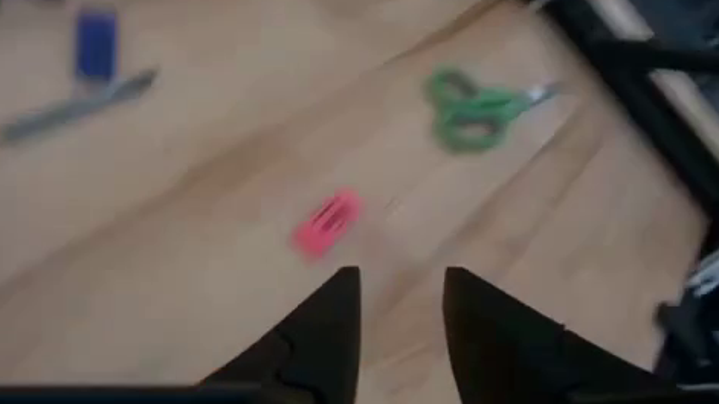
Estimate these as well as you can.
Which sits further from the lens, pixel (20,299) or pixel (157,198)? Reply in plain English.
Pixel (157,198) sits farther back.
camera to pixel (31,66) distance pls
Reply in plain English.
Pixel (31,66) sits about 10.5 in away.
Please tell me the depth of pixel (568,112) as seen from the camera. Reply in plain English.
About 19.5 in.
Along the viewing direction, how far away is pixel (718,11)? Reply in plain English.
109.5 in from the camera.
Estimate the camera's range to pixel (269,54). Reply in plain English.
13.6 in.
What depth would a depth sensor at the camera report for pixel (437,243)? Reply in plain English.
Its depth is about 13.8 in.
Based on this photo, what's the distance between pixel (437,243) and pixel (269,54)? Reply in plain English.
Best guess: 7.0 in.
